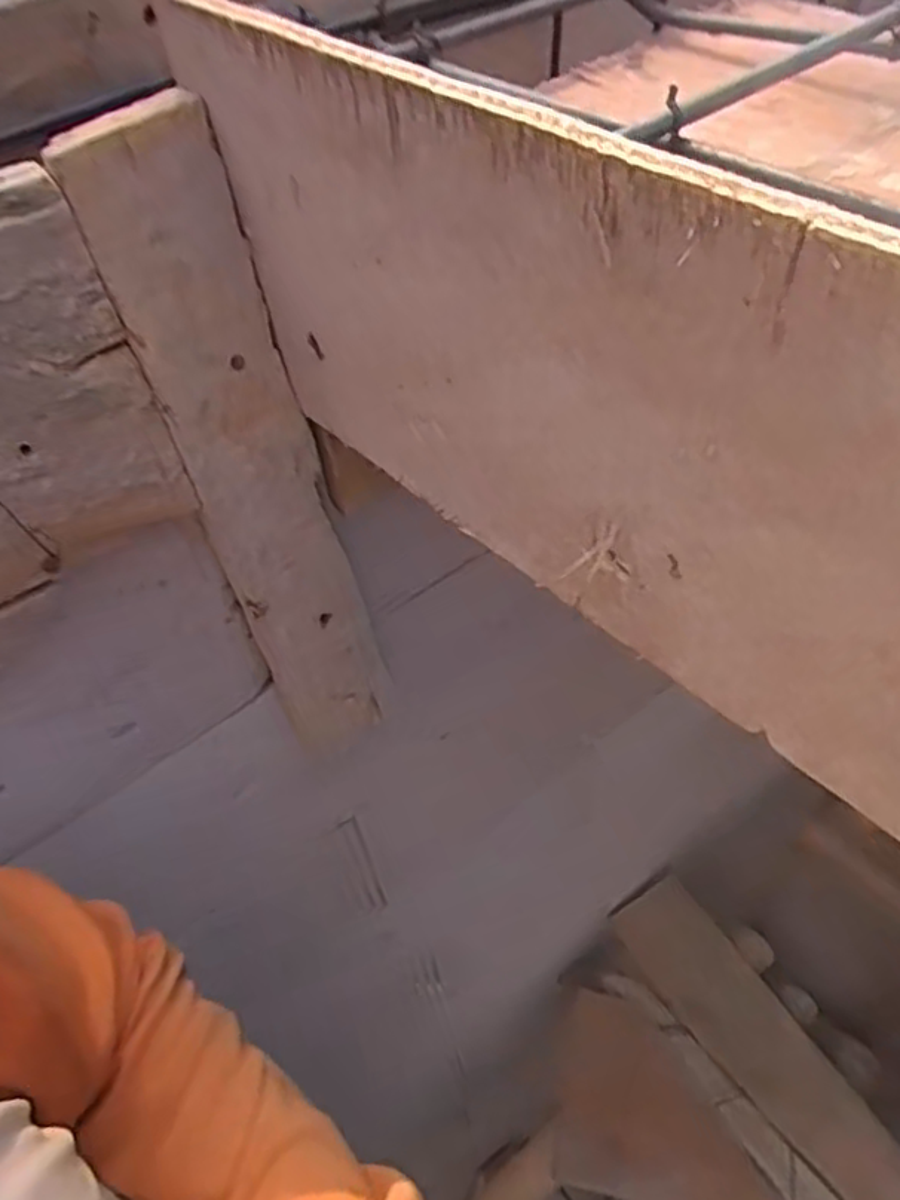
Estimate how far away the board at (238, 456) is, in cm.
43.8
